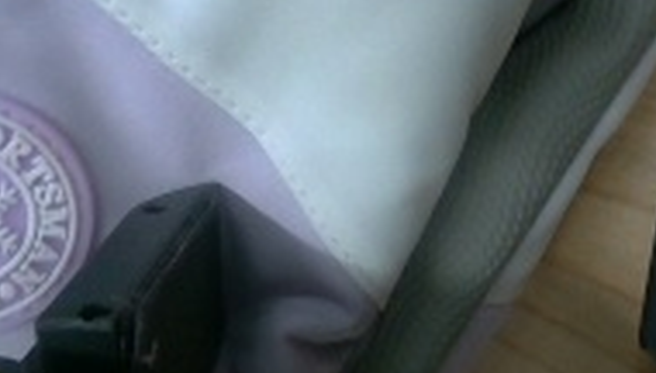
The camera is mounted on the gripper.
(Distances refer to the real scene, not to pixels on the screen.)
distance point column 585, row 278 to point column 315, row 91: 6 cm
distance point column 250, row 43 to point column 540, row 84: 5 cm
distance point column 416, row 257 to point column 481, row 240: 1 cm
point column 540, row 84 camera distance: 12 cm
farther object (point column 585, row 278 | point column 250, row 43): point column 585, row 278
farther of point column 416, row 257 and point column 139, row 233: point column 416, row 257
